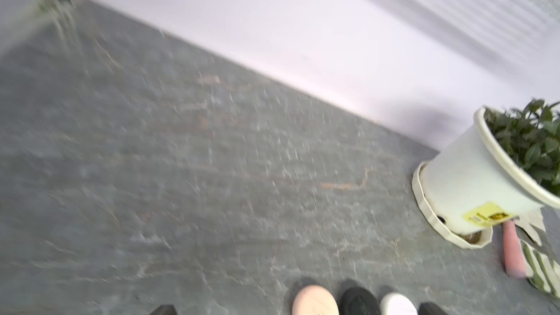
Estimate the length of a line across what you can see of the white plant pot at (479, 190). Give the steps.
True span ≈ 13.6 cm
Edges: (449, 229), (516, 165)
Span in the image = √((516 - 449)² + (229 - 165)²) = 93 px
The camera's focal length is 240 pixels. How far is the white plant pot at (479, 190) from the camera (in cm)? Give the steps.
Distance from the camera = focal length × true span / span in the image = 240 × 13.6 / 93 = 35.1 cm
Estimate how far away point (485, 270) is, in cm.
40.2
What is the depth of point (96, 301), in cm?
19.4
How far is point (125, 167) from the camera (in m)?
0.26
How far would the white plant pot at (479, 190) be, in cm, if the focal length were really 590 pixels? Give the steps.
Distance from the camera = focal length × true span / span in the image = 590 × 13.6 / 93 = 86.3 cm
